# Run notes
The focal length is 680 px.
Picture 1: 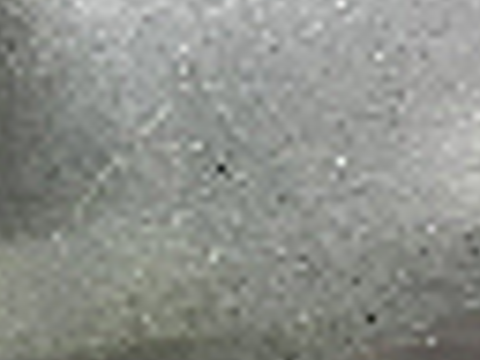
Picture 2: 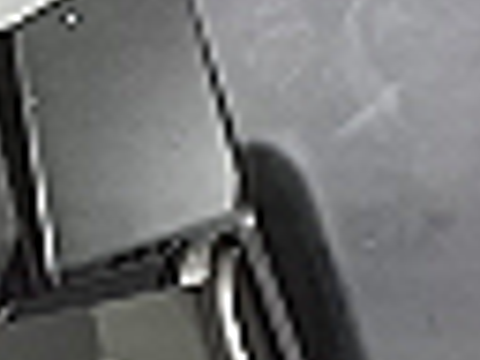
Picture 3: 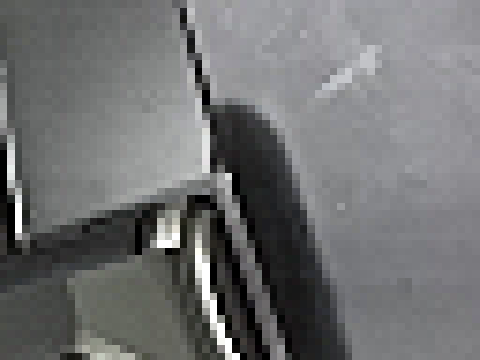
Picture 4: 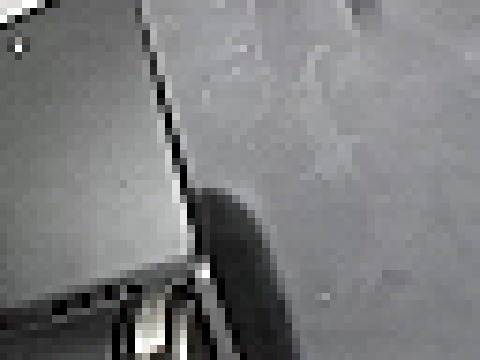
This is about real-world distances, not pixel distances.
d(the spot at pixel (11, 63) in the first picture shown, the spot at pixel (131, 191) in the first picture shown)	10 cm
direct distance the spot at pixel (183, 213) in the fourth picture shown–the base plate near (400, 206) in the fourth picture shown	14 cm
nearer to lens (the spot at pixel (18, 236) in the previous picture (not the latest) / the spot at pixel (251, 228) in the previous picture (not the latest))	the spot at pixel (251, 228) in the previous picture (not the latest)
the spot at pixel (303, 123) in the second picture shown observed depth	43 cm
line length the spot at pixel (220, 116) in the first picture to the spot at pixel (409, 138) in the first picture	8 cm
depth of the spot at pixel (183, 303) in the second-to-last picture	34 cm
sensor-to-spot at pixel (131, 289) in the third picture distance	31 cm
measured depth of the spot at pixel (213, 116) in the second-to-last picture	44 cm
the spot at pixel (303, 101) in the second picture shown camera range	43 cm
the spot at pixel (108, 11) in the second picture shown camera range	57 cm
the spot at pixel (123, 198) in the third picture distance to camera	50 cm
